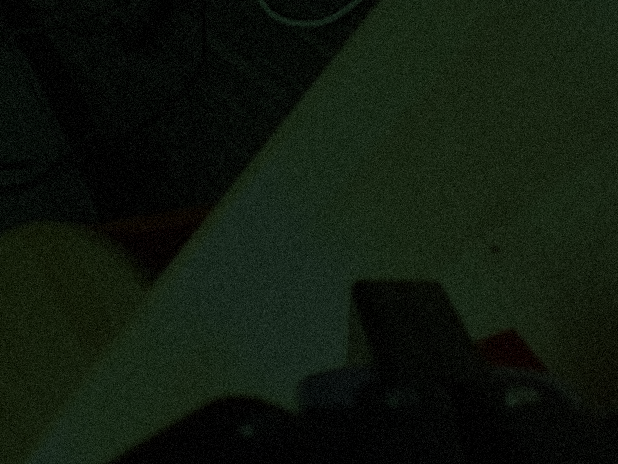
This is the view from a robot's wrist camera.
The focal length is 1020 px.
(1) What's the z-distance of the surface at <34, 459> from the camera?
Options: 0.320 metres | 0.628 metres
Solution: 0.320 metres
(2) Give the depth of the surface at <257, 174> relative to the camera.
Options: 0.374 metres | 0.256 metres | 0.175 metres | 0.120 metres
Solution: 0.256 metres
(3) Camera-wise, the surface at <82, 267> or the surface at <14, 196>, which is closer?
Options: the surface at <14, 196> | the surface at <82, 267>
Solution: the surface at <82, 267>
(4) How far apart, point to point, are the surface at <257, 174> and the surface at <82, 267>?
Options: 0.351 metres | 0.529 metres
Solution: 0.529 metres
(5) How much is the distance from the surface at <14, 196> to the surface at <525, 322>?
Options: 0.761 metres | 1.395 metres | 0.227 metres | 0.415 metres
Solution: 1.395 metres
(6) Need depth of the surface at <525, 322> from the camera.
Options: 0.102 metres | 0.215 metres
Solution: 0.215 metres
